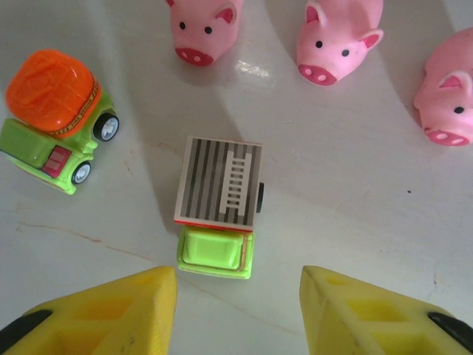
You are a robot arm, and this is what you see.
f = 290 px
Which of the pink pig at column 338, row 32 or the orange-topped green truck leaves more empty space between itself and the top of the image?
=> The orange-topped green truck
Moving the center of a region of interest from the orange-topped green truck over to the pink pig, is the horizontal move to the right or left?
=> Right
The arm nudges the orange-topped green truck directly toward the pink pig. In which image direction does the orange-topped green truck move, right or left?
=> Right
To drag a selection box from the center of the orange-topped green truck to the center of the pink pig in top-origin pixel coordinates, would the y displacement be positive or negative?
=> Negative
